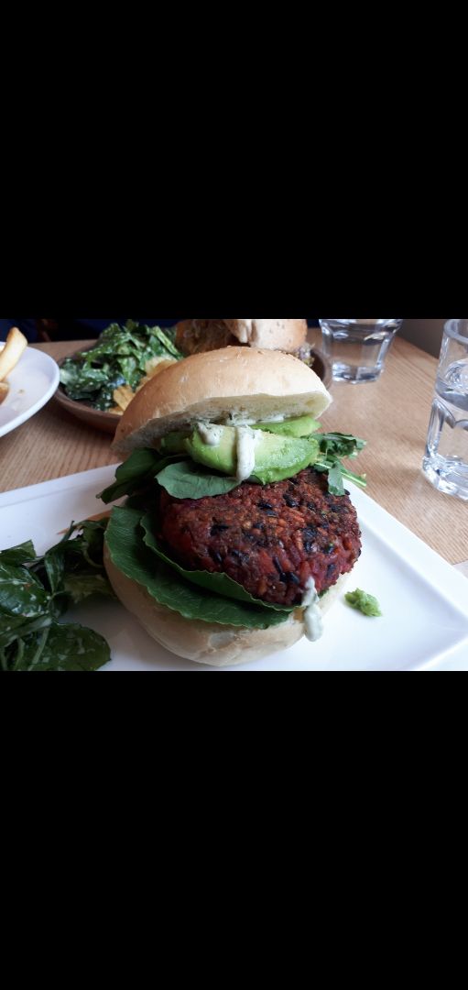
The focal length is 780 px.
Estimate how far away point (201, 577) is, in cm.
32.2
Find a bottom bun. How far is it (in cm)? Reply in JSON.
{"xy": [207, 632], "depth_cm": 32.5}
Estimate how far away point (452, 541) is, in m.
0.436
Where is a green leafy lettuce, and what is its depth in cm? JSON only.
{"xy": [173, 581], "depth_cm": 33.6}
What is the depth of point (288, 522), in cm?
33.4
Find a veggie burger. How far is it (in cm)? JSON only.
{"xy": [232, 507], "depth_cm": 33.9}
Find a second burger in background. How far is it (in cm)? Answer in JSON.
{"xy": [241, 335], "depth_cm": 55.6}
